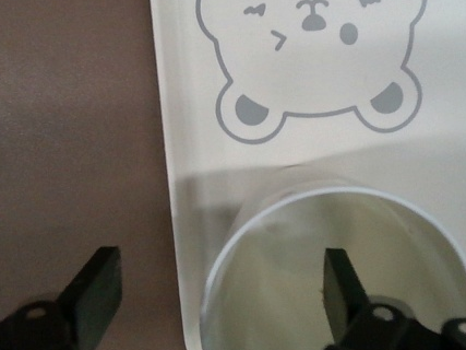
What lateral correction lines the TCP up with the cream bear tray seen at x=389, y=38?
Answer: It comes to 7.4 centimetres right.
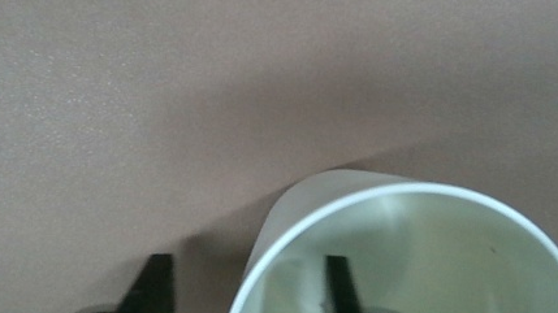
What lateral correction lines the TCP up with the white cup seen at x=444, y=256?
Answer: It comes to 6.6 centimetres right.
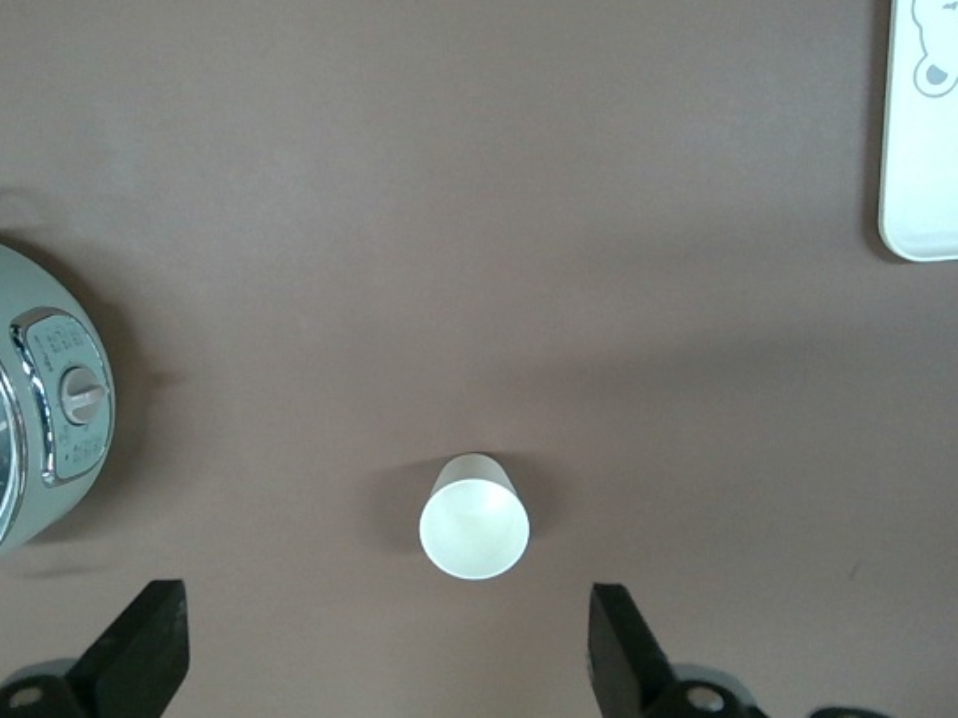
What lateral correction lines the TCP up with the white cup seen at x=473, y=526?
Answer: It comes to 4.0 centimetres right.
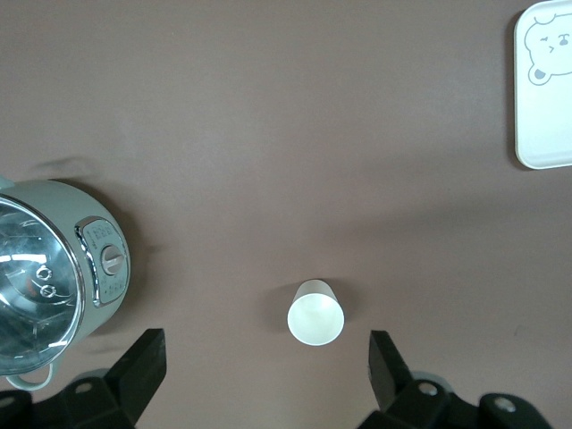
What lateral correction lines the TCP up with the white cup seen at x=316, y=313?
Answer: It comes to 4.7 centimetres right.
